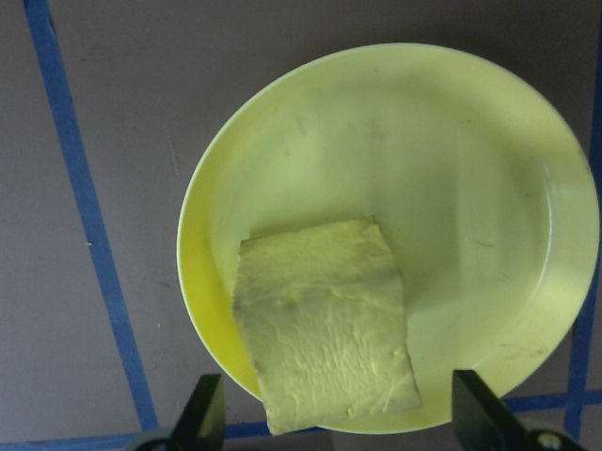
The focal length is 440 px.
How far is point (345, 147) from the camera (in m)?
0.192
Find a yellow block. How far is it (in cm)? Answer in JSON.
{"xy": [324, 324], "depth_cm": 15.7}
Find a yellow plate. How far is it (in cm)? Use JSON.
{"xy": [489, 206], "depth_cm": 20.0}
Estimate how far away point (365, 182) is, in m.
0.197
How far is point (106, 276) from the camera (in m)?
0.216
